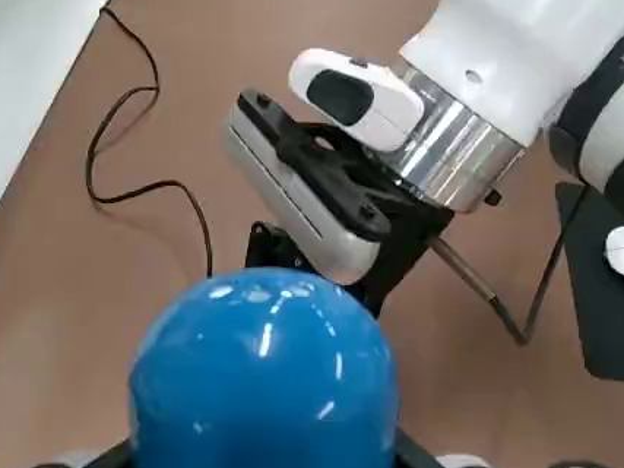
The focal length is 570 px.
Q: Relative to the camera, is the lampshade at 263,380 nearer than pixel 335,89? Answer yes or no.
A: Yes
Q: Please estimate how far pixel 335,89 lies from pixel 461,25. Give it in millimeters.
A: It comes to 67 millimeters.
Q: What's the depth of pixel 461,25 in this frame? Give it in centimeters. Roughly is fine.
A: About 27 centimeters.
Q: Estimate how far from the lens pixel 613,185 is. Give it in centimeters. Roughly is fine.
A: Close to 30 centimeters.
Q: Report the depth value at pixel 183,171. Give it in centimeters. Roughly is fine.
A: I'd say 55 centimeters.
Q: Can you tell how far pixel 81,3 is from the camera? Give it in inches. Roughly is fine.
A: 28 inches from the camera.
